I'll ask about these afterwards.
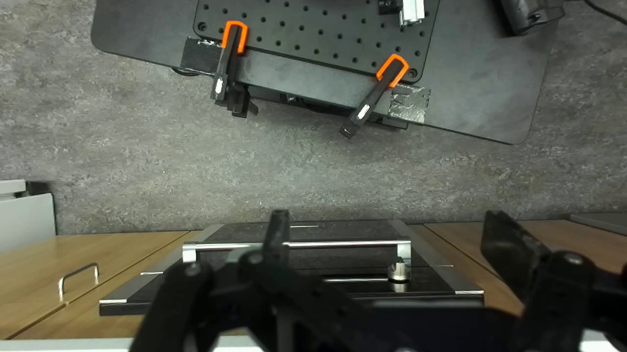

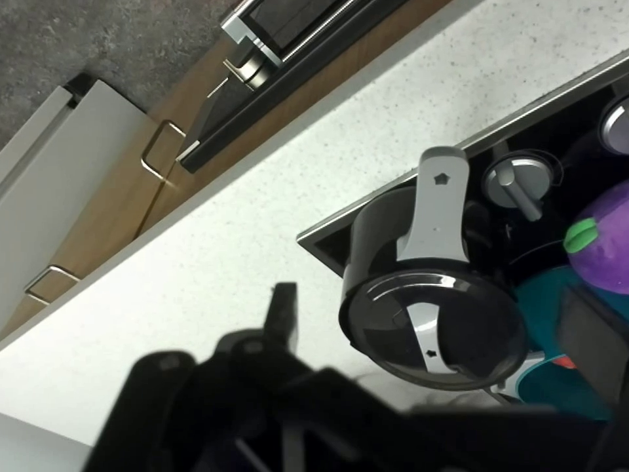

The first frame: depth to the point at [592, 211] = 1.25 m
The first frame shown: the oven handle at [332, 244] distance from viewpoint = 0.70 m
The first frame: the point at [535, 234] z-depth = 1.00 m
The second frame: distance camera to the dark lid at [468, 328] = 0.28 m
